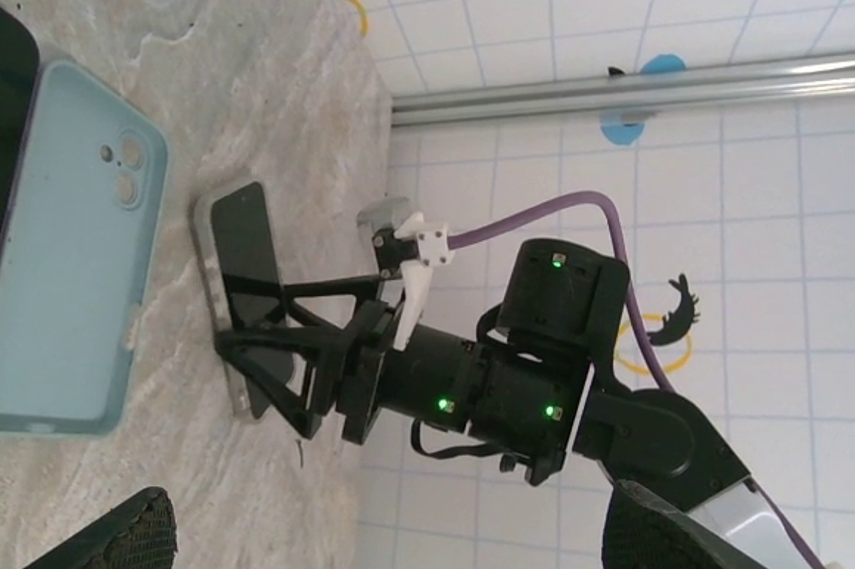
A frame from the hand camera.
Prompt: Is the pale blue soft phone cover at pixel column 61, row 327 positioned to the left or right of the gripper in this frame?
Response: left

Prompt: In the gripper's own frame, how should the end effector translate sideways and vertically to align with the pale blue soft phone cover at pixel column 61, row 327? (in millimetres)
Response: left: 137, down: 42

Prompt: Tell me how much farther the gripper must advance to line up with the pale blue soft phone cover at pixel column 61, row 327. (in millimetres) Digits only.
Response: 142

